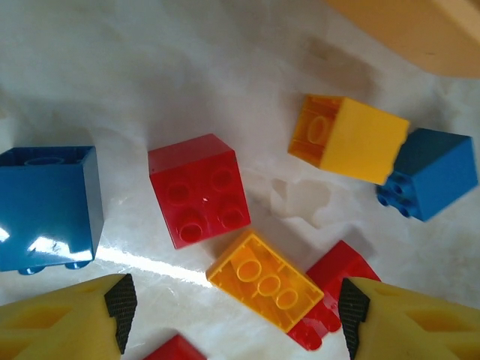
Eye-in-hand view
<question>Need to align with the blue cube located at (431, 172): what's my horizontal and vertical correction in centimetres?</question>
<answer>Right 9.8 cm, then up 1.2 cm.</answer>
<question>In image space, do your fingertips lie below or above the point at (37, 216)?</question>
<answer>Below.</answer>
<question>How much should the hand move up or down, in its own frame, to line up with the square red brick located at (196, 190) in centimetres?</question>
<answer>Up 2.3 cm.</answer>
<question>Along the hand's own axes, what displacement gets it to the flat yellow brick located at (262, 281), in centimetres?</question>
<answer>Right 1.3 cm, then down 4.3 cm, then forward 4.7 cm.</answer>
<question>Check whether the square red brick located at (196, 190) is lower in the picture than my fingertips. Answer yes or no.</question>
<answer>No.</answer>
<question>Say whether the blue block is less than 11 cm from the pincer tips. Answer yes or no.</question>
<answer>Yes.</answer>
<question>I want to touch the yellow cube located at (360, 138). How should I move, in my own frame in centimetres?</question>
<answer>Right 5.3 cm, then up 3.3 cm, then forward 5.5 cm.</answer>
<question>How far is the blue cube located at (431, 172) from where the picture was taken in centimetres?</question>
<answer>14.7 cm.</answer>
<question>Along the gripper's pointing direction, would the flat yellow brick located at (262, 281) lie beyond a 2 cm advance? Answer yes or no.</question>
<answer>Yes.</answer>
